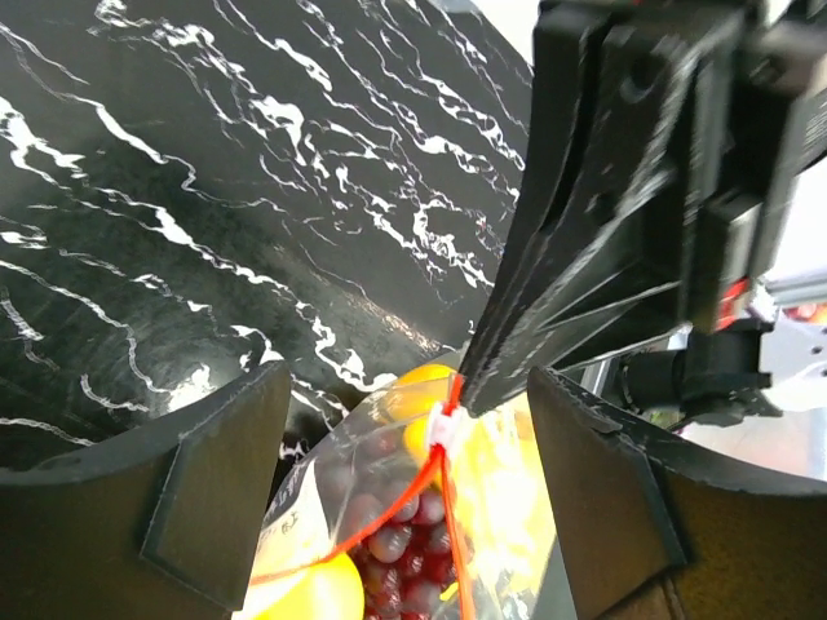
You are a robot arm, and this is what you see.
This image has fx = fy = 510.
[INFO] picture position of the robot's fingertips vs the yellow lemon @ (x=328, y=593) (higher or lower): higher
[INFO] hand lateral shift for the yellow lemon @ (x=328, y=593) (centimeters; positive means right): -3.9
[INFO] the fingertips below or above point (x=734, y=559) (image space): above
